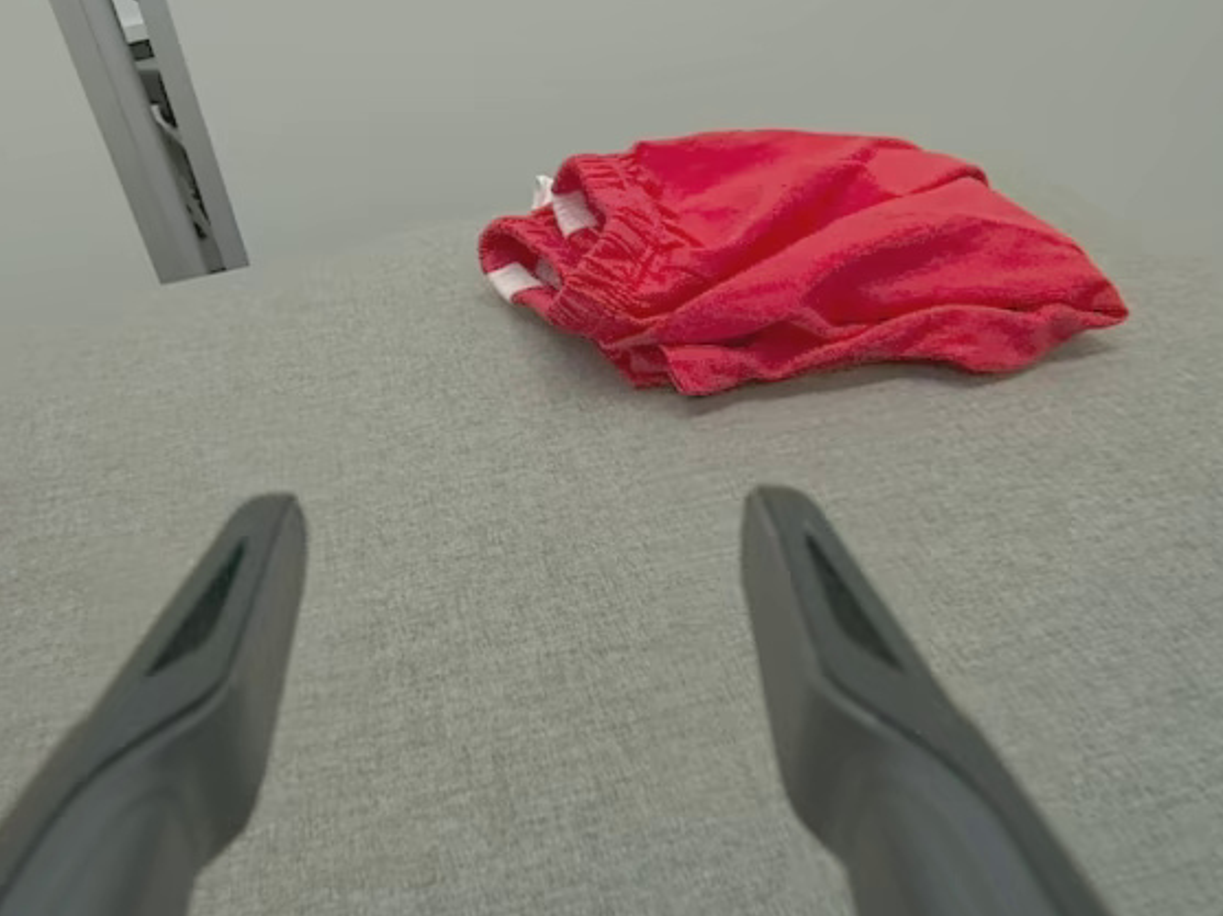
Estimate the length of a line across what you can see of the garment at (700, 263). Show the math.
Real size ≈ 18.3 cm
Opposite edges: (490, 280), (1064, 236)
Size in pixels = √((1064 − 490)² + (280 − 236)²) = 576 px
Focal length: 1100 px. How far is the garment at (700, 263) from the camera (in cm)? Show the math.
Distance = focal length × real size ÷ size in pixels = 1100 × 18.3 ÷ 576 = 34.9 cm
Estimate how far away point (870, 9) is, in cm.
78.5
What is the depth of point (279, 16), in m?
0.724
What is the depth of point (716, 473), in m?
0.292
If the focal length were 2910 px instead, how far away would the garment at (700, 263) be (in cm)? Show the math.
Distance = focal length × real size ÷ size in pixels = 2910 × 18.3 ÷ 576 = 92.5 cm
